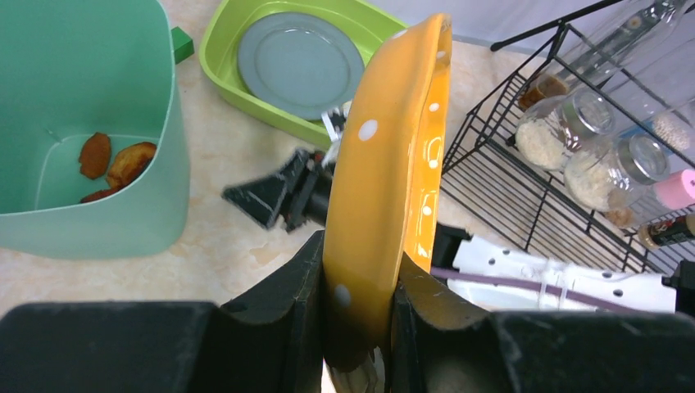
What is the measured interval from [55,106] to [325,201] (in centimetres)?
35.1

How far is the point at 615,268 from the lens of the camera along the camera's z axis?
0.696 metres

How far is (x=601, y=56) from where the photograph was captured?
18.91 inches

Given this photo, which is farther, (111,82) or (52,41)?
(111,82)

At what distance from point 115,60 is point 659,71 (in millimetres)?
666

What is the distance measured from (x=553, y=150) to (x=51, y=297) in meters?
0.675

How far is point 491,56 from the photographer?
0.798 m

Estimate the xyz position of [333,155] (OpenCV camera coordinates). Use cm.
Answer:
(-2.3, -4.7, 41.4)

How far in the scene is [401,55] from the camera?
0.113m

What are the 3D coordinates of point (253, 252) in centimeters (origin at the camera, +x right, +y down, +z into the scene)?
(-14.2, 8.0, 50.5)

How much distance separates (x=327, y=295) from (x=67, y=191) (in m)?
0.506

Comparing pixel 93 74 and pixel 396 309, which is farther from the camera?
pixel 93 74

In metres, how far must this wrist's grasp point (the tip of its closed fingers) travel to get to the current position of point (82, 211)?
0.211

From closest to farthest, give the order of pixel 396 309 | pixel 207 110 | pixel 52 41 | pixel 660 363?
pixel 660 363 < pixel 396 309 < pixel 52 41 < pixel 207 110

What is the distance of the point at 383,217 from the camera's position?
9.7cm

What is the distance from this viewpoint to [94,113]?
1.481ft

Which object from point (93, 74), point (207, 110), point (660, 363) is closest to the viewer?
point (660, 363)

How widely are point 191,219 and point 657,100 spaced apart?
2.162 ft

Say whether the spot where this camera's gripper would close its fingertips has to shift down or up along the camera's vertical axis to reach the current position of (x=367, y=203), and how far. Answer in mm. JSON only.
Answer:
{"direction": "up", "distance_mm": 17}

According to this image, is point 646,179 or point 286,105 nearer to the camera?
point 646,179

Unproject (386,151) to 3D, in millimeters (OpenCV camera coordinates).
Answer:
(9, -13, 99)

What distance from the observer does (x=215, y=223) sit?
50.2 cm

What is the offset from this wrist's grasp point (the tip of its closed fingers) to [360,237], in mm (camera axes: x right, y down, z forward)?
(2, -8, -50)

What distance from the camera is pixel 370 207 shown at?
0.099 m

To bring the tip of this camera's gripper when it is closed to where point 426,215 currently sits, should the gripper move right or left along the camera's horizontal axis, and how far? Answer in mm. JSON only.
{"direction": "right", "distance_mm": 46}

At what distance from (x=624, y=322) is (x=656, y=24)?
1.904 ft

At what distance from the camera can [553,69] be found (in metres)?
0.507
